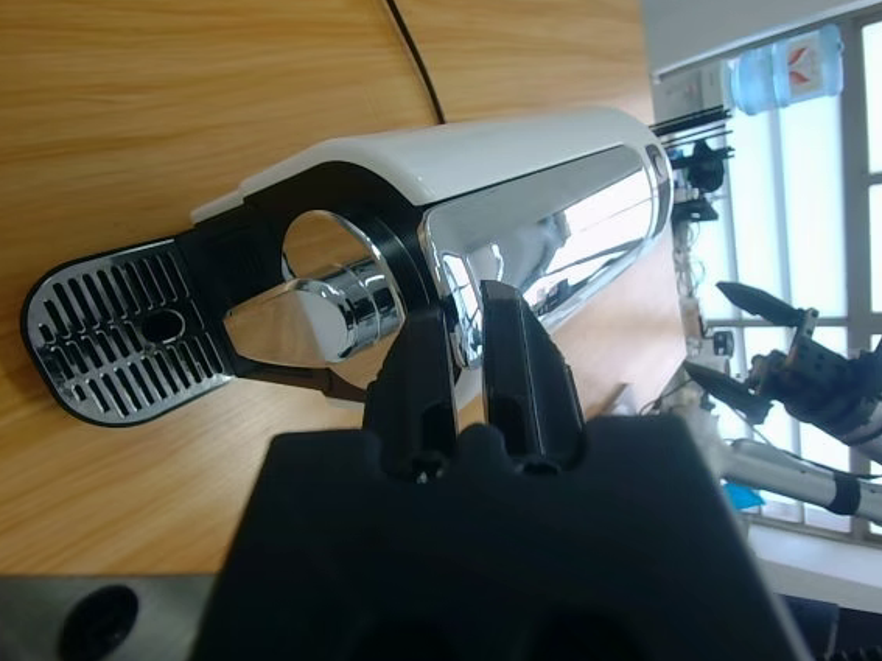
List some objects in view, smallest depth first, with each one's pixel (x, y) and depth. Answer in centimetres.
1. white capsule coffee machine: [371, 279], 14.0 cm
2. blue water jug: [805, 66], 163.5 cm

